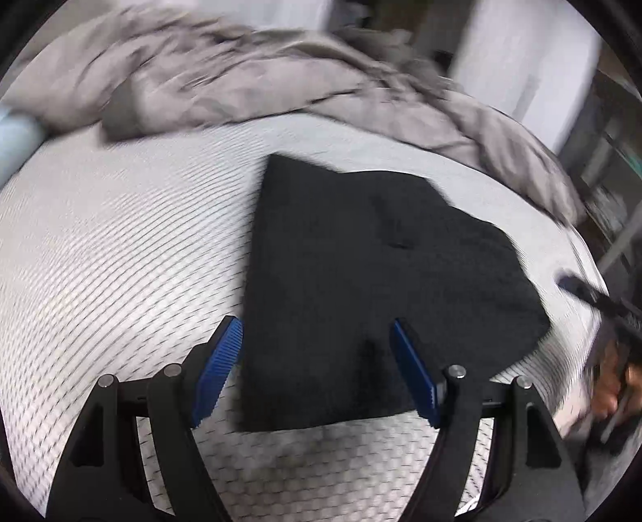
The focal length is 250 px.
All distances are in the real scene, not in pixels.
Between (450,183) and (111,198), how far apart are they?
634mm

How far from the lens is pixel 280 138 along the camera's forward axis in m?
0.436

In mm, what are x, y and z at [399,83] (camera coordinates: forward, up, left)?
(589, 533, -240)

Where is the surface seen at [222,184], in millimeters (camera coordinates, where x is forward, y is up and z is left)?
(293, 97, 125)

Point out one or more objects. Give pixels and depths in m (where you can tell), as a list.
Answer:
- white honeycomb-patterned mattress [98,242]
- rumpled grey duvet [241,78]: 0.441 m

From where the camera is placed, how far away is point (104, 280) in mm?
160

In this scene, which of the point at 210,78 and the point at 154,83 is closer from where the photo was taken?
the point at 154,83

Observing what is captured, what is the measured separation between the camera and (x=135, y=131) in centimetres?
32.1

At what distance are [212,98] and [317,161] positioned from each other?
272mm

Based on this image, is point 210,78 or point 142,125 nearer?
point 142,125

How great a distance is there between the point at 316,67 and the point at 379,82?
203 millimetres

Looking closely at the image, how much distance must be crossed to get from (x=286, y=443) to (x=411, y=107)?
77.4cm

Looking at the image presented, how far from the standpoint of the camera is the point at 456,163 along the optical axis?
24.65 inches

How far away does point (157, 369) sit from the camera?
0.131 meters

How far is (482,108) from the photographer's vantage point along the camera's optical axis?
1.869 ft

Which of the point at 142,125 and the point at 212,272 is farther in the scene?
the point at 142,125

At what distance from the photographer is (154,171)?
283 mm

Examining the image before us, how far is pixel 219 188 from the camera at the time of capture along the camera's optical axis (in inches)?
11.25
